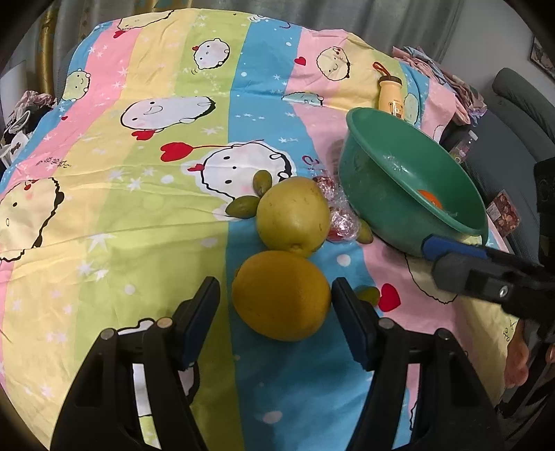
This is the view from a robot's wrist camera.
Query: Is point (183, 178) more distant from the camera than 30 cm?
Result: Nope.
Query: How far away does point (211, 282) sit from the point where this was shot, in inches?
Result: Somewhere near 4.1 in.
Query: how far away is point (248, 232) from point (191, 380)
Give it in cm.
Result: They're about 11.8 cm apart.
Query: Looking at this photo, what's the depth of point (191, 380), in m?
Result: About 0.095 m from the camera.
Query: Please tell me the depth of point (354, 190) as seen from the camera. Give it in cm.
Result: Around 19.5 cm.
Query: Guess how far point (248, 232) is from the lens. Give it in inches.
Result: 6.7 in or so.
